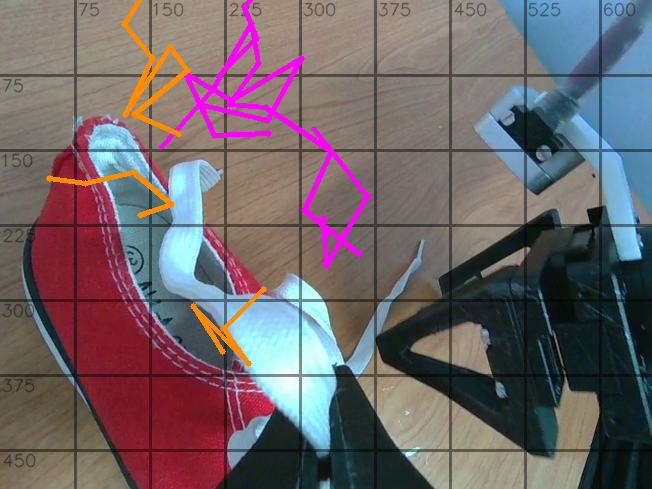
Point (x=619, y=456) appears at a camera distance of 300 millimeters.
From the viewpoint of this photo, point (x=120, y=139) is 116 millimeters away.
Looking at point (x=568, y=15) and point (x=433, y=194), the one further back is point (x=568, y=15).
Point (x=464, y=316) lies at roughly 149 millimeters from the camera.
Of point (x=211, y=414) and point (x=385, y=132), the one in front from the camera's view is point (x=211, y=414).
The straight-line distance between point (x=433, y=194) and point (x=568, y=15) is 414 millimeters.
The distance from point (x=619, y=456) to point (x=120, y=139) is 390 millimeters.
